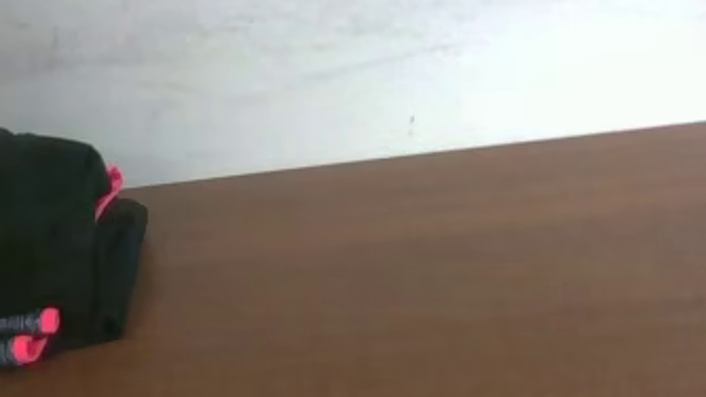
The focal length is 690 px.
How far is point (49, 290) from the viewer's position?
389 mm

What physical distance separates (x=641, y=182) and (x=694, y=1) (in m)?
0.172

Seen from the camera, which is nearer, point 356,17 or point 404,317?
point 404,317

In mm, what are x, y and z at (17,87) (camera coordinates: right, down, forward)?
(-287, -96, 567)

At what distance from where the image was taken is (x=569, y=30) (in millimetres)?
625

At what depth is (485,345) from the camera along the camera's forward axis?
39.7cm

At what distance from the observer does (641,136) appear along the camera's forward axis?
661mm

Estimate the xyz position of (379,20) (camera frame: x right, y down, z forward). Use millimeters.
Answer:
(19, -146, 595)

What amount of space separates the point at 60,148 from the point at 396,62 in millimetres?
290

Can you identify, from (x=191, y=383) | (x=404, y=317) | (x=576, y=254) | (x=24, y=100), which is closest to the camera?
(x=191, y=383)

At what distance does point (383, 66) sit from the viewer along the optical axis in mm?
611

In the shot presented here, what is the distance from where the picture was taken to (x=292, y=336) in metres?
0.407

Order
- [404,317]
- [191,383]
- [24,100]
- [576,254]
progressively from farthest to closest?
[24,100]
[576,254]
[404,317]
[191,383]

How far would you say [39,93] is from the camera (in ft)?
1.873

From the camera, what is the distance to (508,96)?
0.640m

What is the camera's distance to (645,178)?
0.580m

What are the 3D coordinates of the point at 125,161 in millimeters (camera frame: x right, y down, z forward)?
(-206, -34, 607)

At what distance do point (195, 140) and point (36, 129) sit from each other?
0.140 metres

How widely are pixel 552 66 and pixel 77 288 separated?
1.460 ft

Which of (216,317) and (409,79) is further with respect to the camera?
(409,79)

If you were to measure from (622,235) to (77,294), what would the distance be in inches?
14.48

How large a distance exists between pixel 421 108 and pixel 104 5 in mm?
284

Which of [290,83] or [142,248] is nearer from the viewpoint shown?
[142,248]
